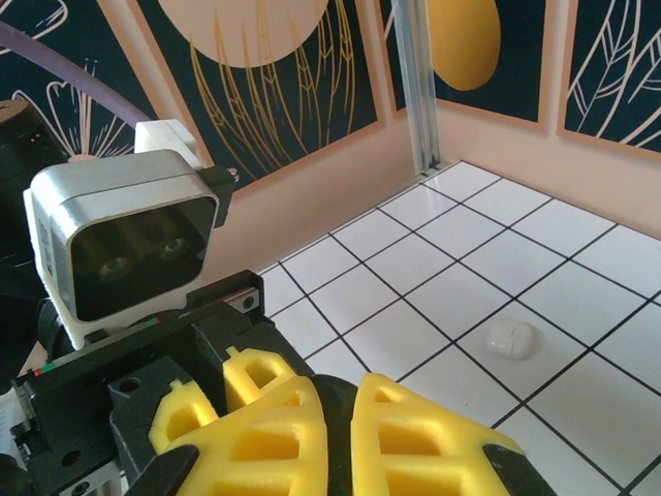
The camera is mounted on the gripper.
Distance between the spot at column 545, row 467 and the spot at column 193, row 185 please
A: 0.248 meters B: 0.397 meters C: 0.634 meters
B

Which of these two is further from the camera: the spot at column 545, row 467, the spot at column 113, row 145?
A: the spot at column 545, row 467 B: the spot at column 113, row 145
B

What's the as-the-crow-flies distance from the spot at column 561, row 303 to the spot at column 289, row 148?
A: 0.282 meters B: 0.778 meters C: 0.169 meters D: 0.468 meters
D

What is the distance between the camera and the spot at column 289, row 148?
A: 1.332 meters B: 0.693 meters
B

